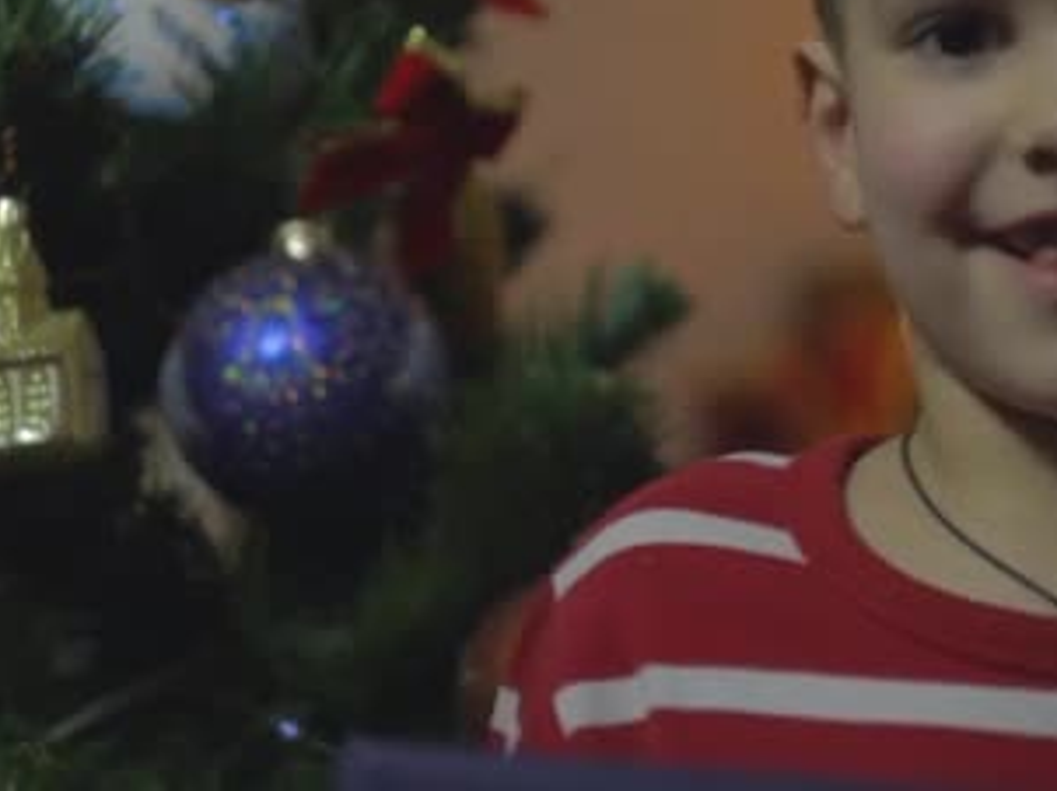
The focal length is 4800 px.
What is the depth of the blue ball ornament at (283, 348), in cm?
158.6
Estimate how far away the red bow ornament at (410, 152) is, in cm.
162.3
